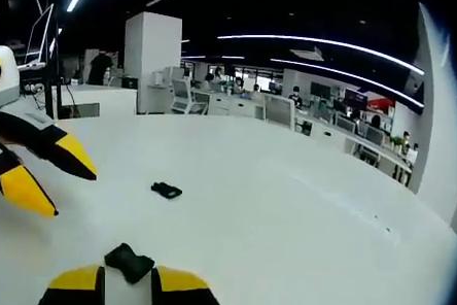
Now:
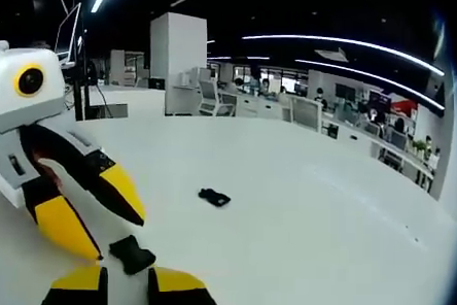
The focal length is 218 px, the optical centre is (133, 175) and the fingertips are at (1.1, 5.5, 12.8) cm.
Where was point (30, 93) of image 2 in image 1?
out of view
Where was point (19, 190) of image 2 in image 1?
out of view
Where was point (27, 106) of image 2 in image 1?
out of view
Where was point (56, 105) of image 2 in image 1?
[13, 93]
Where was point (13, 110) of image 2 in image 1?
out of view
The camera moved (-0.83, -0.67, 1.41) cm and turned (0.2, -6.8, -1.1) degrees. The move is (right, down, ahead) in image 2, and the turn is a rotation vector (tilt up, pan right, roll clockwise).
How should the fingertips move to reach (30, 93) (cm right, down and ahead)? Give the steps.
Match in image 1: out of view, so can't triangulate
Depth by eye ≈ 15.3 cm
Right of the camera ≈ -8.3 cm
Down from the camera ≈ -6.7 cm
From the fingertips = (right, down, depth) - fingertips = (-8.3, -6.7, 15.3) - (1.1, 5.5, 12.8) = (-9.4, -12.2, 2.5) cm
Between the fingers? no
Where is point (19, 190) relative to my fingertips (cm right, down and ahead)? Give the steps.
Match in image 1: out of view, so can't triangulate
Depth by eye ≈ 14.0 cm
Right of the camera ≈ -8.1 cm
Down from the camera ≈ 1.0 cm
From the fingertips = (right, down, depth) - fingertips = (-8.1, 1.0, 14.0) - (1.1, 5.5, 12.8) = (-9.2, -4.5, 1.2) cm
Between the fingers? no
